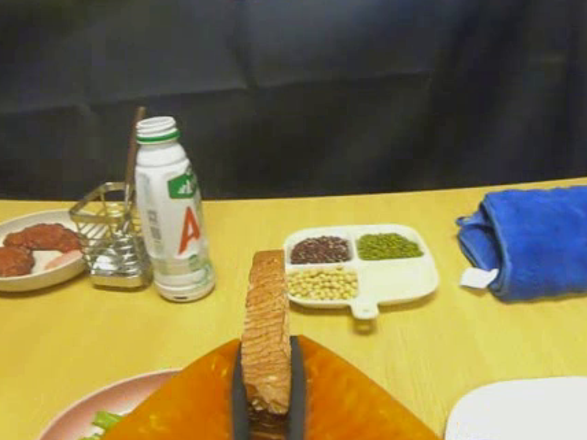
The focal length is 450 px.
Operator: Taking the white bottle as the fixed target, in which direction, right or left, must the folded blue towel located at (554, 240) travel within the frame?
Robot: Left
Operator: Direction check: does moving the pink plate located at (104, 399) to the folded blue towel located at (554, 240) mean going left or right in the image?
Robot: Right
Operator: If the gripper picked up the white tray located at (547, 439), would it bring it closer to the camera or farther from the camera to place it at the folded blue towel located at (554, 240)?
Robot: Farther
